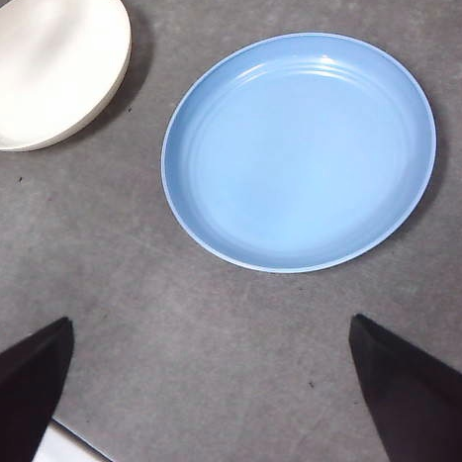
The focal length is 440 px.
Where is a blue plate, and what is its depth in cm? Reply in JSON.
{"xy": [298, 150], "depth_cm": 35.1}
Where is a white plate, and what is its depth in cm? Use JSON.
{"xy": [41, 66], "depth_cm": 46.4}
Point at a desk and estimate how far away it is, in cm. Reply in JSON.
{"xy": [185, 323], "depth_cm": 32.9}
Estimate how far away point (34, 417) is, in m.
0.101
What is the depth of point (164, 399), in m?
0.313
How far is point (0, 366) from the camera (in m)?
0.093
